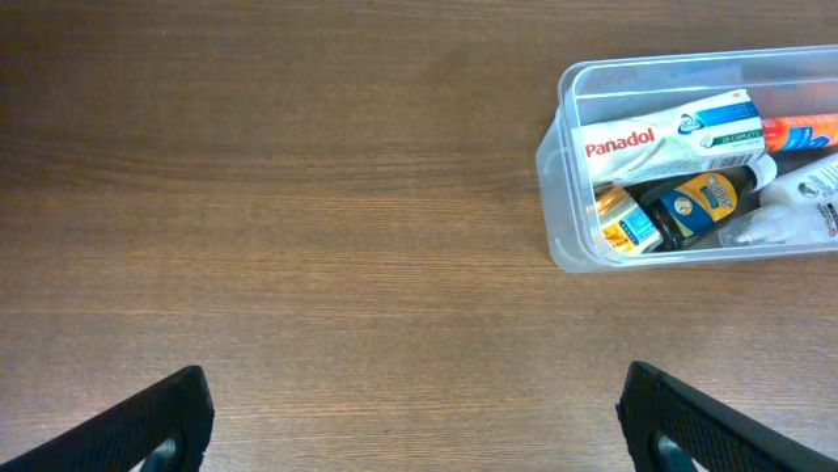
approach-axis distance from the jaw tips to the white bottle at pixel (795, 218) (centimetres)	22.3
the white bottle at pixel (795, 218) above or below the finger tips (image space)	above
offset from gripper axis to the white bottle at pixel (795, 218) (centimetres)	28.5 to the right, then 5.6 down
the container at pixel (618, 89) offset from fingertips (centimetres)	14.1 to the right, then 3.4 up, then 24.5 forward
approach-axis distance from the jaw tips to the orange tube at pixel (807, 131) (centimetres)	27.3
